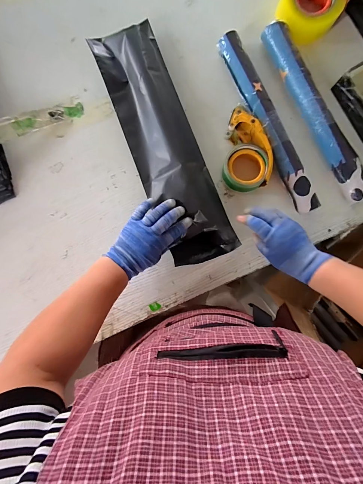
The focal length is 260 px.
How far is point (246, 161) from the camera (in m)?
0.475
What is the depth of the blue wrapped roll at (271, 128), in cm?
50.4
